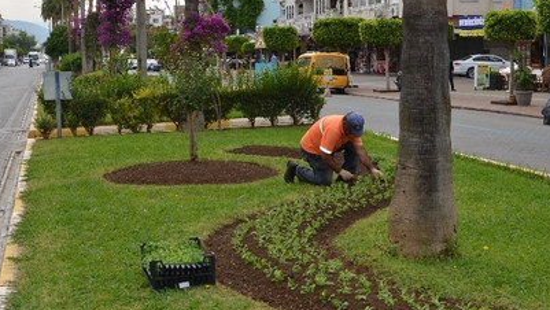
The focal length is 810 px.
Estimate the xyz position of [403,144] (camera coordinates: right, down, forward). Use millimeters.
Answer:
(1047, -84, 6549)

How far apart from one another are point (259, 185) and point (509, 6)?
39934mm

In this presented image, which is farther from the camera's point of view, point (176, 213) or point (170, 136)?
point (170, 136)

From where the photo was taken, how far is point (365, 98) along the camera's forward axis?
35033 millimetres

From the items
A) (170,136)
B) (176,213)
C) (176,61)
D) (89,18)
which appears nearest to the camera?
(176,213)

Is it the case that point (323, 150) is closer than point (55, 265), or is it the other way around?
point (55, 265)

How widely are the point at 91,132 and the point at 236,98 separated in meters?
3.50

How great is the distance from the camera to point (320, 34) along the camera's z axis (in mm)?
42925

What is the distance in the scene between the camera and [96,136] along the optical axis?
18.1m

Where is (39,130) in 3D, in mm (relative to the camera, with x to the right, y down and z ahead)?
(-5328, -544, 18480)

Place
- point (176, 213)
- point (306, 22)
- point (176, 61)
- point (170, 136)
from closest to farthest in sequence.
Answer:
point (176, 213), point (176, 61), point (170, 136), point (306, 22)

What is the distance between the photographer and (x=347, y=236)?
7.60m

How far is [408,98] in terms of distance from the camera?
6.48 metres

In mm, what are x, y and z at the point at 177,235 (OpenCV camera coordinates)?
(-940, 775, 7867)

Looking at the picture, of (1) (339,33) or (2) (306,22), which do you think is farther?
(2) (306,22)

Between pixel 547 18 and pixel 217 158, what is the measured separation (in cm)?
1447

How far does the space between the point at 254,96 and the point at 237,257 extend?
41.7ft

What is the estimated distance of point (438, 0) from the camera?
633 cm

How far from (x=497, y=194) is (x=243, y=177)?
351cm

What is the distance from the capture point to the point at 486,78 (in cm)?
3809

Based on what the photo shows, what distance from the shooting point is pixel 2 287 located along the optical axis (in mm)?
6492

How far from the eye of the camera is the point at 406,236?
660 cm

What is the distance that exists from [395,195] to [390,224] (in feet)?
0.86
